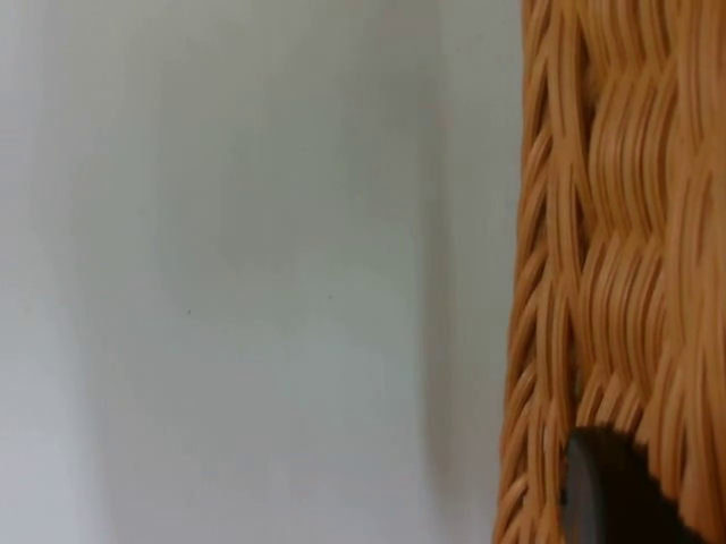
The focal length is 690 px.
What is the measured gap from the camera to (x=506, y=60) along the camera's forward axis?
0.835 ft

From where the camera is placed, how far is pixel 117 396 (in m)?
0.201

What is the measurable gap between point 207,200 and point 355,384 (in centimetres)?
8.1

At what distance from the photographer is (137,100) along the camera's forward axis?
19.5 centimetres

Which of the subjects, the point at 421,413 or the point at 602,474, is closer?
the point at 602,474

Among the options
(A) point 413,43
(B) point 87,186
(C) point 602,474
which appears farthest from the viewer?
(A) point 413,43

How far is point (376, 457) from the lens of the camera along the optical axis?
0.248 metres

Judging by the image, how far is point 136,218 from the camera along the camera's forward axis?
7.80 inches

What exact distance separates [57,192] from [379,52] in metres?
0.109

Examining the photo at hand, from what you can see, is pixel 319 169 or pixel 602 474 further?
pixel 319 169

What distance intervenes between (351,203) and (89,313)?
3.46 inches

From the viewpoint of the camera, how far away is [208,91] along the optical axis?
0.204 meters

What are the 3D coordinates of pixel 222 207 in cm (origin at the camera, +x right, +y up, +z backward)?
(-4.4, 2.3, -21.0)

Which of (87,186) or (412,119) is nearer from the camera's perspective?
(87,186)

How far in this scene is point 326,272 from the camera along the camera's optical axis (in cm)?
23.0

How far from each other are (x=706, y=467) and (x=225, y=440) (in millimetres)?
160

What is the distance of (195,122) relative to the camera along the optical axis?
0.203 m

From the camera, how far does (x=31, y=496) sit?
19.3cm

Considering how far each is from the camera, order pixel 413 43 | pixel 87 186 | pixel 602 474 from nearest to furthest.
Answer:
pixel 602 474
pixel 87 186
pixel 413 43

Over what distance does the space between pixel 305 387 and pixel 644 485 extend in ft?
0.487

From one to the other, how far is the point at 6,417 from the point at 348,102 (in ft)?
0.448

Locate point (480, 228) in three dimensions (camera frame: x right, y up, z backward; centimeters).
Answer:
(4.2, 2.1, -25.9)

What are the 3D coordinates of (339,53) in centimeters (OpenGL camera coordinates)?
(-0.9, 7.4, -22.3)
